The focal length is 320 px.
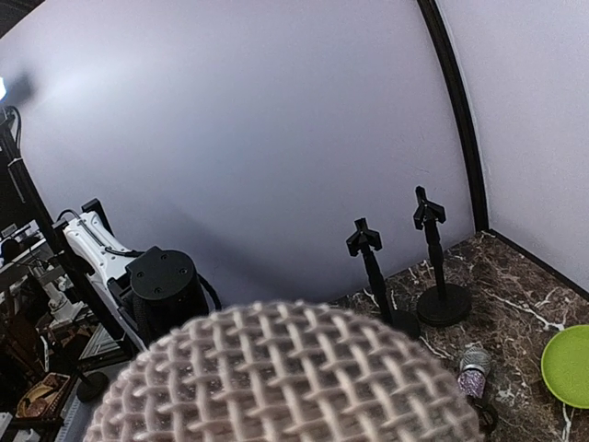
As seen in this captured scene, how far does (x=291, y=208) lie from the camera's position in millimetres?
676

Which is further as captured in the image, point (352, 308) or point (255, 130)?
point (352, 308)

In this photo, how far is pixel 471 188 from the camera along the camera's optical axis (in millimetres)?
701

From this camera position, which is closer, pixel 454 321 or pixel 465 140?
pixel 454 321

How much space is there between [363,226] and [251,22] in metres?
0.45

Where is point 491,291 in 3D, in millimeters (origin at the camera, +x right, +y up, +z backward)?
(402, -136, -517)

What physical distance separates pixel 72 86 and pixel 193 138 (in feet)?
1.02

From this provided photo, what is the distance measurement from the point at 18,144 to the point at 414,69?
93.1cm

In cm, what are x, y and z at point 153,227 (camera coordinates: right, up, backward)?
(-29.4, -1.4, -65.5)

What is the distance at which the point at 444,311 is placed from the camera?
51.6cm

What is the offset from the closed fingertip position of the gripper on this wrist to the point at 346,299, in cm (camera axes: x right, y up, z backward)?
(13.7, -12.6, -60.3)

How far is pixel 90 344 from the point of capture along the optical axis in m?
0.90

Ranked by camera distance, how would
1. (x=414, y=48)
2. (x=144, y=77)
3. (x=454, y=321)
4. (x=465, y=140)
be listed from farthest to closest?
1. (x=465, y=140)
2. (x=414, y=48)
3. (x=144, y=77)
4. (x=454, y=321)

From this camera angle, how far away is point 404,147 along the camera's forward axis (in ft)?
2.16

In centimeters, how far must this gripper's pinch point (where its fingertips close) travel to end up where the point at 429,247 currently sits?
46.9

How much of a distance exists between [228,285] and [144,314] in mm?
488

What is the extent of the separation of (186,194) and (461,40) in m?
0.68

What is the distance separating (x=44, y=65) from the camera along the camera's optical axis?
500mm

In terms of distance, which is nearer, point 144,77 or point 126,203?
point 144,77

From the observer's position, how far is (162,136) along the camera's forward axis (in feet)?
1.95

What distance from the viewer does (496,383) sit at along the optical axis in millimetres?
355

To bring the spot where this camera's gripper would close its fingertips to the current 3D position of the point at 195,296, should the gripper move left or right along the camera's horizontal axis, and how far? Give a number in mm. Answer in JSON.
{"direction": "left", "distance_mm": 75}

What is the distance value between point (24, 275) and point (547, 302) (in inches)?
50.91

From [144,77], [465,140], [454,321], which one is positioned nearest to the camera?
[454,321]

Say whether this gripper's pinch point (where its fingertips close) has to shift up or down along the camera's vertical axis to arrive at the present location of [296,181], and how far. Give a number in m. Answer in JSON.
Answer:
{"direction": "up", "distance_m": 0.135}

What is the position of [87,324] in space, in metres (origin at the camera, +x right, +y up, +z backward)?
(-0.821, -0.425, -1.081)

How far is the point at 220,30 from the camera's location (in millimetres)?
536
